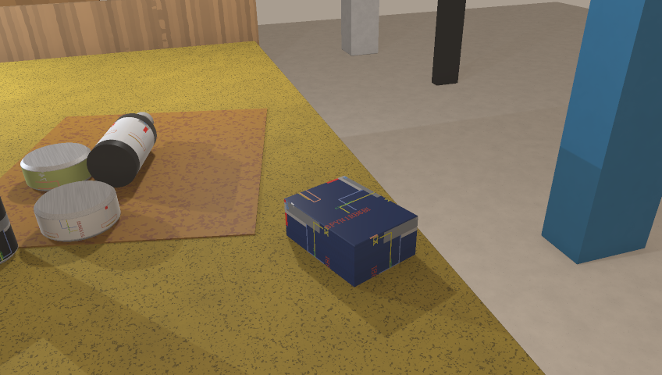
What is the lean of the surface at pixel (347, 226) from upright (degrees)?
roughly 90°
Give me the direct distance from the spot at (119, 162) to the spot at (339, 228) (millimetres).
roughly 328 millimetres
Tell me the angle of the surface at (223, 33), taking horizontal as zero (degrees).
roughly 90°
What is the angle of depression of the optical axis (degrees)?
roughly 28°
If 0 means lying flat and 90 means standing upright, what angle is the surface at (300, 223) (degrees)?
roughly 90°
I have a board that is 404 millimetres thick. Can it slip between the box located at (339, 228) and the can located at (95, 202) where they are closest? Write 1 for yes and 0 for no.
0
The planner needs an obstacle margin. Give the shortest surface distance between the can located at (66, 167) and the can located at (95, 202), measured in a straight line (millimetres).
roughly 54 millimetres
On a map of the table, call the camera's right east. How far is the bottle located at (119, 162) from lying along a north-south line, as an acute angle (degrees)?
roughly 3°
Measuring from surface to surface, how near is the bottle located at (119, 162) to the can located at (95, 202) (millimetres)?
roughly 42 millimetres
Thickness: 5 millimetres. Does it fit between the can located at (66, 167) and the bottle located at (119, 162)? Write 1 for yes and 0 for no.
1
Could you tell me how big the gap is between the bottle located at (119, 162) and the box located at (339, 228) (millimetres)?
roughly 231 millimetres
